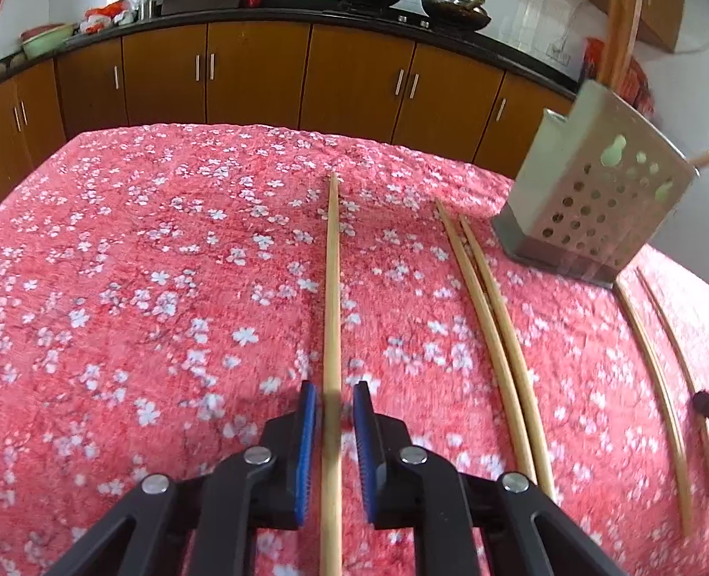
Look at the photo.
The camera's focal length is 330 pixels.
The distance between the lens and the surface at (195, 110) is 1086 mm.
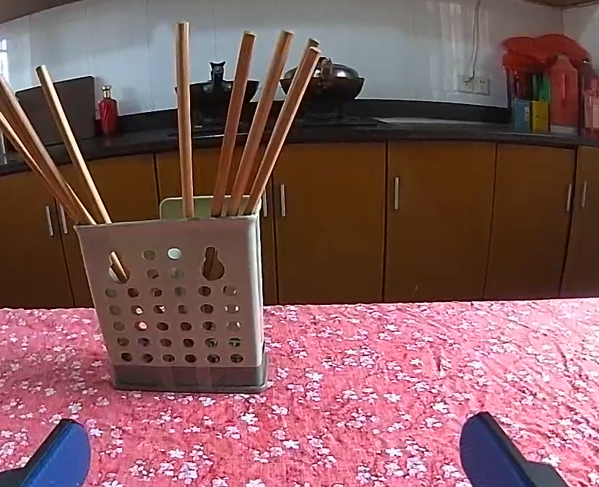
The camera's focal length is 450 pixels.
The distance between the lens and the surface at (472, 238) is 1562 mm.
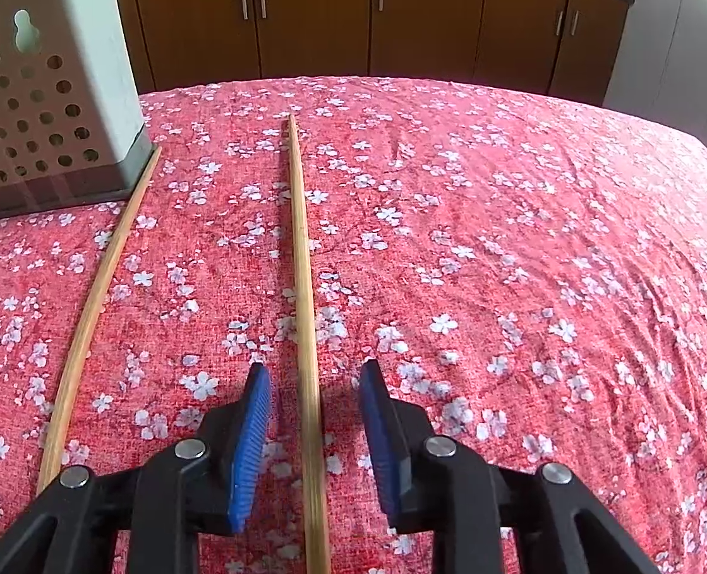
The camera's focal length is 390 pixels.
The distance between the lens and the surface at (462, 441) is 119 mm.
